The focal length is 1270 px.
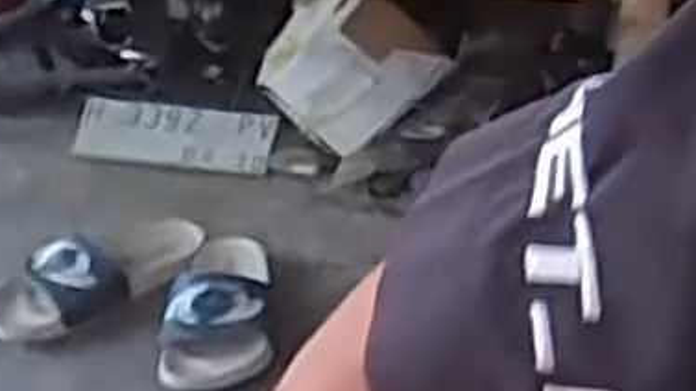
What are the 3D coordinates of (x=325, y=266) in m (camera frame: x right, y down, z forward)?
(-0.026, 0.086, 1.541)

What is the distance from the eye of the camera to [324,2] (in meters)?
1.67

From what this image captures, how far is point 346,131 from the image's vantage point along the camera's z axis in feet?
5.62

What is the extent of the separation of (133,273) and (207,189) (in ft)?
0.80

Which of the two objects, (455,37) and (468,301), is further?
(455,37)

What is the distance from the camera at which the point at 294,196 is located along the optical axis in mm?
1661

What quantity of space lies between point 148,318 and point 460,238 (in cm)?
116.1

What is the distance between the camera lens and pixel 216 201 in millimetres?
1667

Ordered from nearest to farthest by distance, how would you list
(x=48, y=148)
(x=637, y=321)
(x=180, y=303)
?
(x=637, y=321)
(x=180, y=303)
(x=48, y=148)

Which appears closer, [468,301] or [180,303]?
[468,301]

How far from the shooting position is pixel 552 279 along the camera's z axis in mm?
258

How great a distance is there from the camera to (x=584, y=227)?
0.26m

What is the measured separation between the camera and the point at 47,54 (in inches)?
75.84

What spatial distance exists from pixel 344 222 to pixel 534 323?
1338mm

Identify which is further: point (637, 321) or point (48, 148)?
point (48, 148)

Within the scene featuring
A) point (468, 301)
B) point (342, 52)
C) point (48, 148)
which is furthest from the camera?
point (48, 148)

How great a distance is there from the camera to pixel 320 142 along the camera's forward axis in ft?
5.65

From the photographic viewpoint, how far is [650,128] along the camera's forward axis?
253 millimetres

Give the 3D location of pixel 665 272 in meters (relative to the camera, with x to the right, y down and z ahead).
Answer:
(0.061, 0.015, 0.240)

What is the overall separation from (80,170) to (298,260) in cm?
34.9

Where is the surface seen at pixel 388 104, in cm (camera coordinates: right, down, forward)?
(5.4, -12.0, 166.9)

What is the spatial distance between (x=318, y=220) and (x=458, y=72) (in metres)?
0.28
